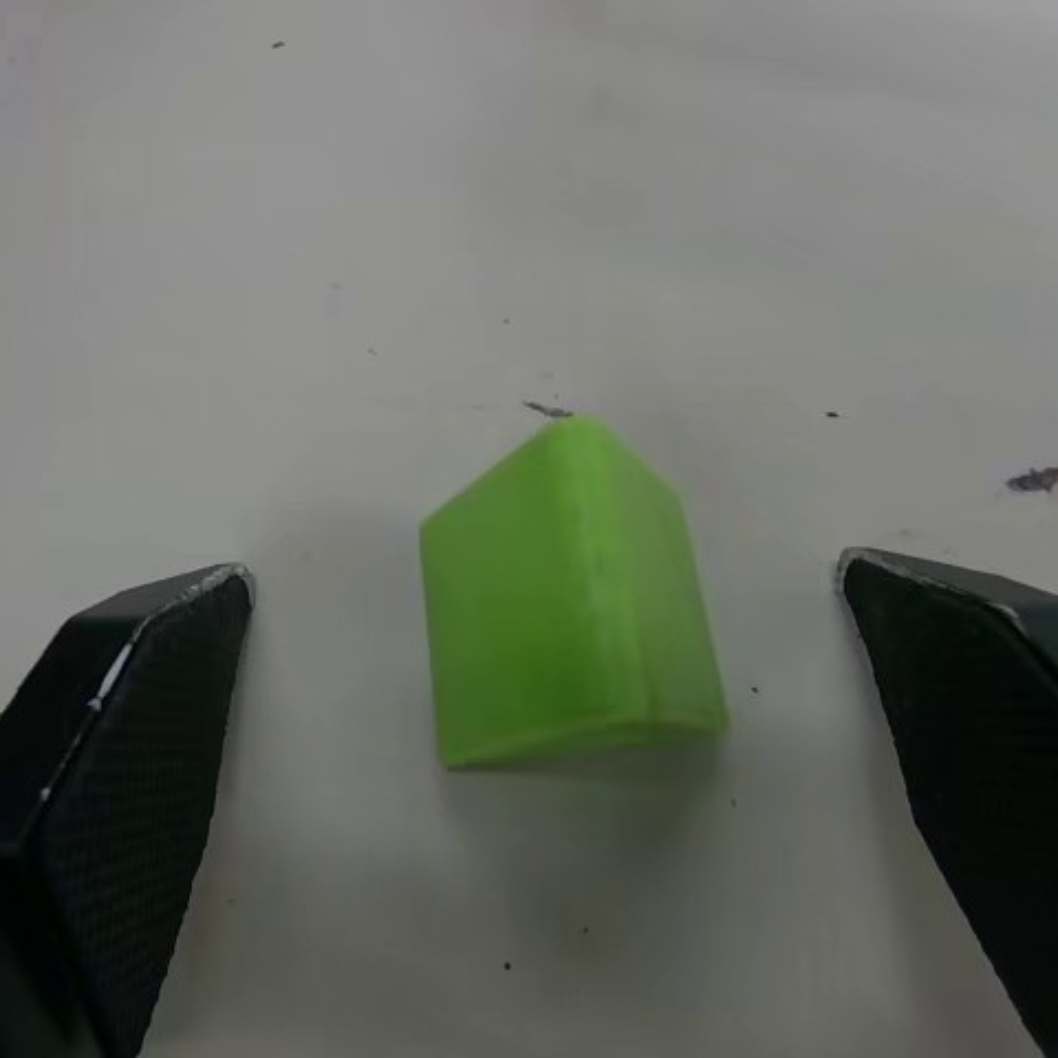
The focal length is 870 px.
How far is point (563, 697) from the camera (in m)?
0.07
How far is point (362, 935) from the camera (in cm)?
8.8
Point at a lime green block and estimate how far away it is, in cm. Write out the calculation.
Position in the image: (574, 598)
Endpoints: (537, 433), (585, 753)
Size in pixels = sqrt((585 - 537)^2 + (753 - 433)^2) = 324 px
Physical size ≈ 3.0 cm
Distance = focal length * physical size / size in pixels = 870 * 3.0 / 324 = 8.1 cm
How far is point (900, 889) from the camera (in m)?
0.09
